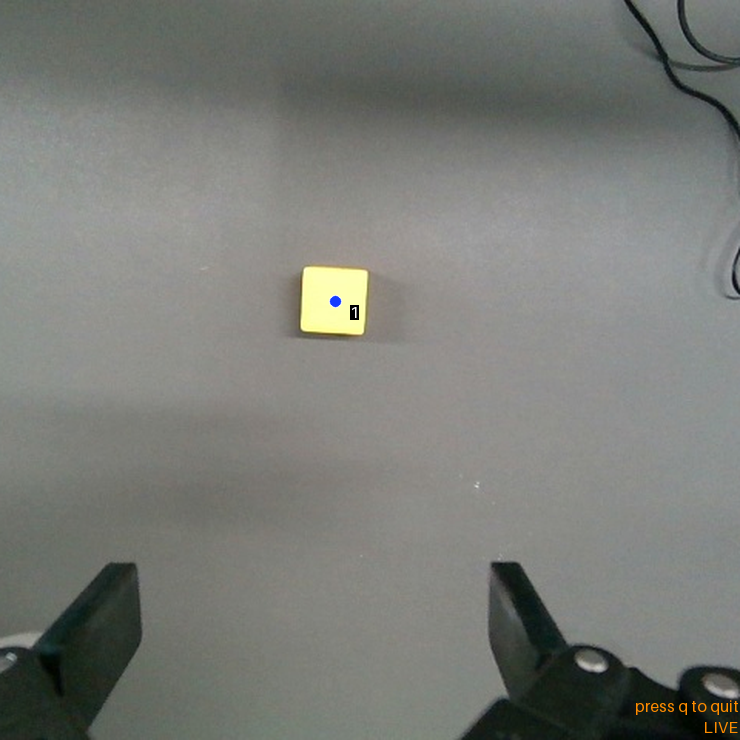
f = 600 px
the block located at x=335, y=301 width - 0.055m.
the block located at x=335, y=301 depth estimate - 0.475m.
